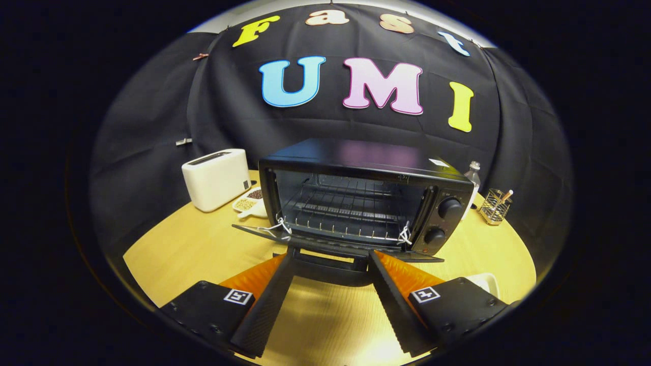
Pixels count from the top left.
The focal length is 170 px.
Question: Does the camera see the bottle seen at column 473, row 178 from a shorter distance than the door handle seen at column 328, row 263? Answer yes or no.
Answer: no

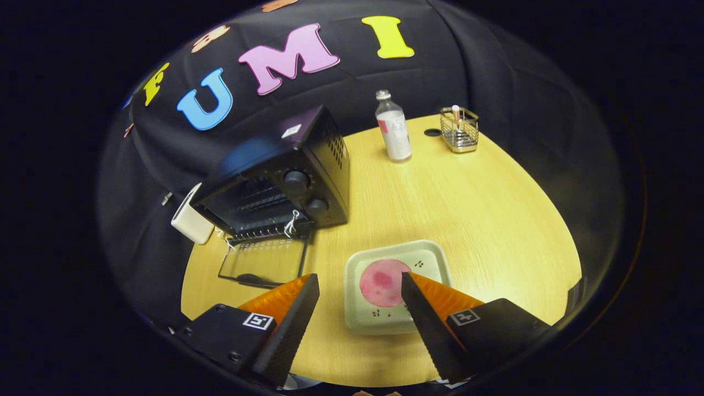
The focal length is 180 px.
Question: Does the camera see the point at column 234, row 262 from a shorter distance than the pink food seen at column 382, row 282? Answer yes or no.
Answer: no

